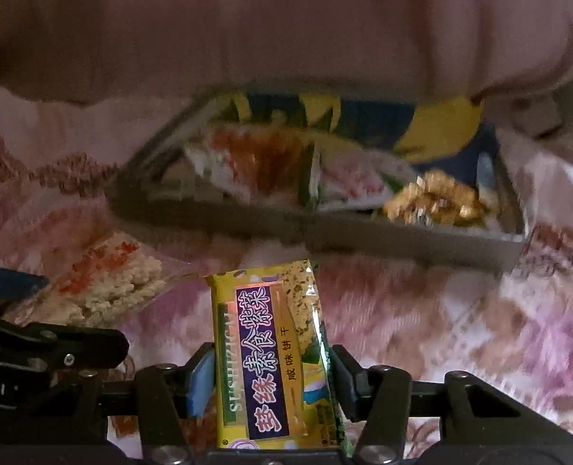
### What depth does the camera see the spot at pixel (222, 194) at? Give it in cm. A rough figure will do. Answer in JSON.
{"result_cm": 27}

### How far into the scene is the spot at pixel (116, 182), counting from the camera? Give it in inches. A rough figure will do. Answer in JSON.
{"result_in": 12}

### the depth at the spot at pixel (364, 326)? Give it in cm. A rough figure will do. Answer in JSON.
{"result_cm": 22}

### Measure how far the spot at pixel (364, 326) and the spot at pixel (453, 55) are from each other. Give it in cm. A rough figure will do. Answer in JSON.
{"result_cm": 41}

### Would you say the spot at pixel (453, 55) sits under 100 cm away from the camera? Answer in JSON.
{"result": true}

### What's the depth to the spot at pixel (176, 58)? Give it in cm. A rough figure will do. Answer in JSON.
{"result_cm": 59}

